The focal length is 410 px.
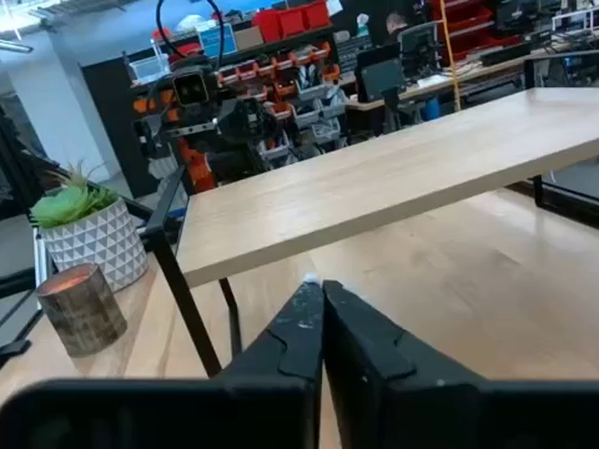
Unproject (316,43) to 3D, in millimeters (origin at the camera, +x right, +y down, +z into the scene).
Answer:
(95, -1056, 2351)

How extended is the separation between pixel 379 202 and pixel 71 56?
13.925 feet

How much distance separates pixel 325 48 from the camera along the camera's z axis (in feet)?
7.698

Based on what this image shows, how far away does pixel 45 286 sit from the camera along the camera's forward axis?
459mm

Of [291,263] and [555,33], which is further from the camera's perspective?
[555,33]

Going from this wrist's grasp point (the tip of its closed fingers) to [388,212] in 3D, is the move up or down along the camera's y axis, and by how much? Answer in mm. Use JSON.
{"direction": "up", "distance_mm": 27}

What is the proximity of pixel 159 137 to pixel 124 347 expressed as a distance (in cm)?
26.6

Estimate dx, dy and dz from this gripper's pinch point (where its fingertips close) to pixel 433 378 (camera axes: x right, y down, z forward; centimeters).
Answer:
(1.4, 0.2, -5.2)

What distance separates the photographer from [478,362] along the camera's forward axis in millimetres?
316

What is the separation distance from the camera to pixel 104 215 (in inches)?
23.18

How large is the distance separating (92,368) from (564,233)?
0.543m

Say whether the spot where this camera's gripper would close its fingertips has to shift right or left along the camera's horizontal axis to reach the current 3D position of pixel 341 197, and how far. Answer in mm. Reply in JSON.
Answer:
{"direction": "right", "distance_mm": 25}

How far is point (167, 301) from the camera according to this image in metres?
0.545

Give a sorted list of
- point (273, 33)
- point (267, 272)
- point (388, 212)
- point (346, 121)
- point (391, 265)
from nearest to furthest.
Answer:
1. point (388, 212)
2. point (391, 265)
3. point (267, 272)
4. point (273, 33)
5. point (346, 121)

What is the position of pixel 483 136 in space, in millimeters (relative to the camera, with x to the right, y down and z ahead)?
(153, -73, 343)

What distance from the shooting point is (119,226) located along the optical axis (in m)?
0.609

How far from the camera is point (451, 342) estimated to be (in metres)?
0.342

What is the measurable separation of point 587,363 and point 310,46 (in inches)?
91.27

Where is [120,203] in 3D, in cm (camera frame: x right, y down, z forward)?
(-28.5, -3.3, 62.5)

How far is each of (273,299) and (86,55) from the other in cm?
403.6

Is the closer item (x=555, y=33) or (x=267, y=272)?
(x=267, y=272)

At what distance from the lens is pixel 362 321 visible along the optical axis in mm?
79

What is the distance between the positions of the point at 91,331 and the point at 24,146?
1.275ft

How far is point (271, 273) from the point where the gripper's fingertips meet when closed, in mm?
439

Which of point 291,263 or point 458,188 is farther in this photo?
point 291,263

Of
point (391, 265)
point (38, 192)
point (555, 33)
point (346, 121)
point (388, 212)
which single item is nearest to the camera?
point (388, 212)

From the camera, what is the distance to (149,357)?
0.432 m
